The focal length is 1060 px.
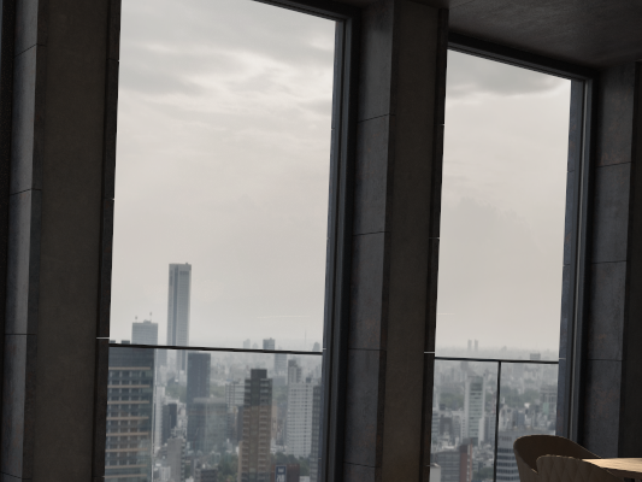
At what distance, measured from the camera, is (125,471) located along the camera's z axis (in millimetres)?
4854

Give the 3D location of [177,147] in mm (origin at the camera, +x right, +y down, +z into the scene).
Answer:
(-689, -446, 5154)

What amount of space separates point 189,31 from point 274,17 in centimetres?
51

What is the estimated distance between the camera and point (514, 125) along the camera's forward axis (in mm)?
6580

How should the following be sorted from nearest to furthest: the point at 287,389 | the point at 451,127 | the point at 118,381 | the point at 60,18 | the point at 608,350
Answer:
the point at 60,18 → the point at 118,381 → the point at 287,389 → the point at 451,127 → the point at 608,350

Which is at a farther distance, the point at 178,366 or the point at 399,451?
the point at 399,451

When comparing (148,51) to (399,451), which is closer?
(148,51)

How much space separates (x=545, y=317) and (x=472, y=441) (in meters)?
0.94

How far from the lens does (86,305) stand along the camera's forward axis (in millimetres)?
4506

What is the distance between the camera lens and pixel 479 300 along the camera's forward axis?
20.8 ft

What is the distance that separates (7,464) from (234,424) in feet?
4.12

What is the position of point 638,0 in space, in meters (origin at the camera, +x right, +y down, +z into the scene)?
(1.58, -1.19, 5.73)

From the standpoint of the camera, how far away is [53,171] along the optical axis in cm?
446

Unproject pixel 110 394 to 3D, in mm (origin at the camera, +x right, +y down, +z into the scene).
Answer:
(-975, 707, 4836)

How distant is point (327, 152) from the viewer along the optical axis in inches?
225

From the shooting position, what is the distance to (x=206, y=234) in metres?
5.22

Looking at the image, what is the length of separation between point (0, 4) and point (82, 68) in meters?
0.46

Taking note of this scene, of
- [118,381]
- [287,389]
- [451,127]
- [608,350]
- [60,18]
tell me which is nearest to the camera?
[60,18]

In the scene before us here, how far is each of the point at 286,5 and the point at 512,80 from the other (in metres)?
1.65

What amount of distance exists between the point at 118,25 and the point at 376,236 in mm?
1719

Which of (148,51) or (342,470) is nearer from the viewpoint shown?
(148,51)

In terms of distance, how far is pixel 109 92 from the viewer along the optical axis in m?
4.62

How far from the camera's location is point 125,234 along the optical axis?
16.2 ft
